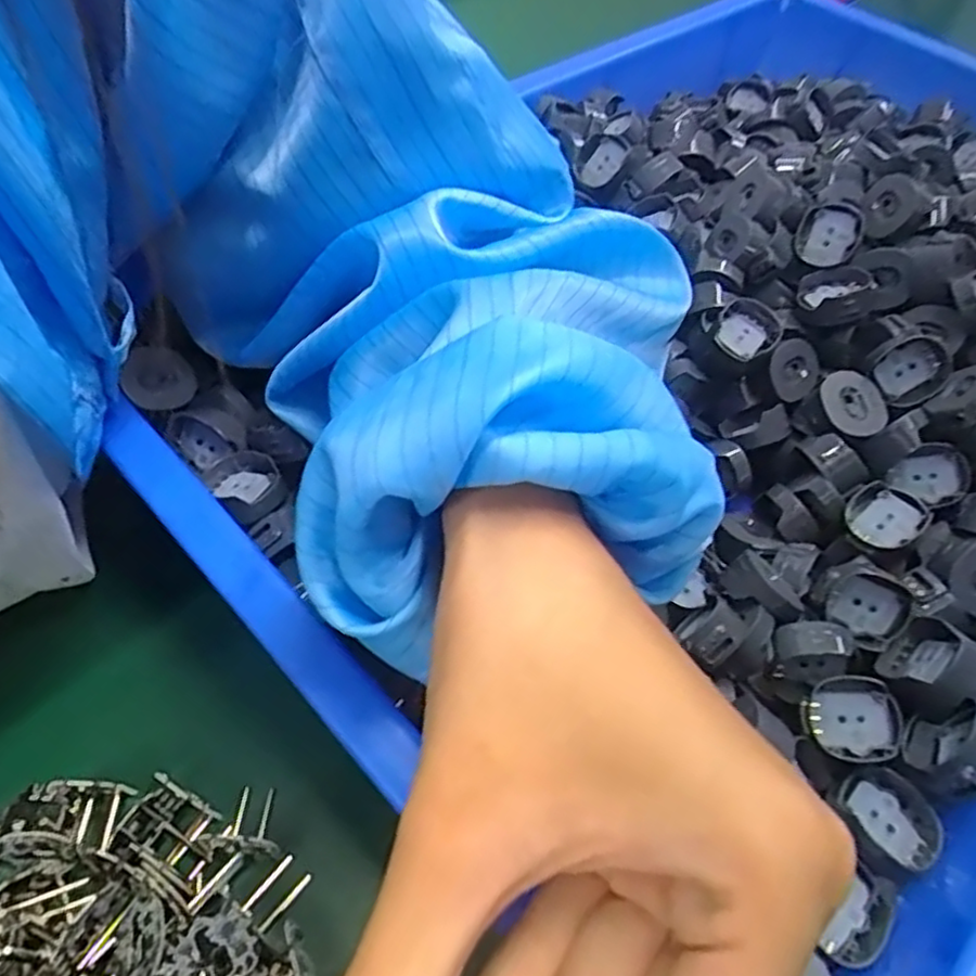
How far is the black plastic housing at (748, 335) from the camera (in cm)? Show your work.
Endpoints: (722, 353), (768, 307)
Real size ≈ 2.6 cm
Apparent size = √((768 − 722)² + (353 − 307)²) = 65 px
Focal length ≈ 710 px
Depth = focal length × real size / apparent size = 710 × 2.6 / 65 = 28.4 cm
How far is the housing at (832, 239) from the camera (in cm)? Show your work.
Endpoints: (795, 235), (862, 235)
Real size ≈ 2.9 cm
Apparent size = 862 − 795 = 67 px
Depth = focal length × real size / apparent size = 710 × 2.9 / 67 = 30.7 cm
